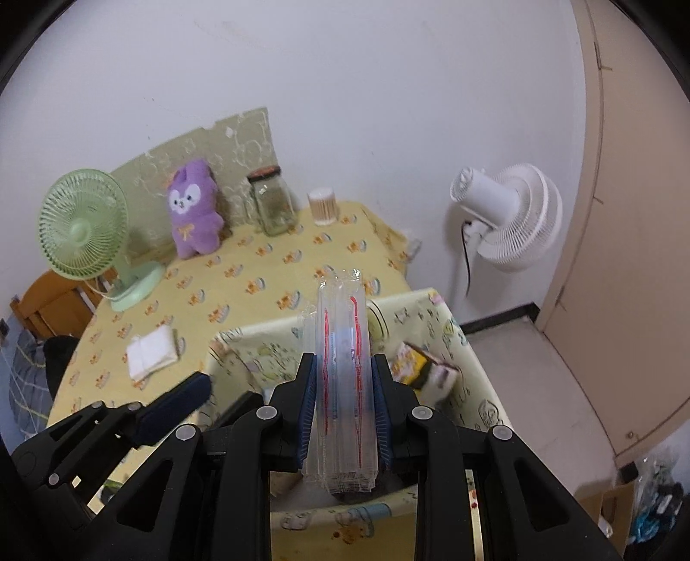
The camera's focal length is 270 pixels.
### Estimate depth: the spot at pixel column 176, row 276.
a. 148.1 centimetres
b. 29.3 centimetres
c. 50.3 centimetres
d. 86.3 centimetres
c.

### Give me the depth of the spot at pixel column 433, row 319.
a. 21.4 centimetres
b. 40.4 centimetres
a.

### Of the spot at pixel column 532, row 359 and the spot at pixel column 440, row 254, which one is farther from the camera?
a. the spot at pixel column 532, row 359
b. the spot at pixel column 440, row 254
a.

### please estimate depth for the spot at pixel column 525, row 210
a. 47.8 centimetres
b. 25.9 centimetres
a.

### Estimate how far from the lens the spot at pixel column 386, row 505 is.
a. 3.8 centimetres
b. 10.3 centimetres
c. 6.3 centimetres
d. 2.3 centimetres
b.

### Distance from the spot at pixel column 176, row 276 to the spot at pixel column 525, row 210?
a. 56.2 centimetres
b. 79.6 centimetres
b.

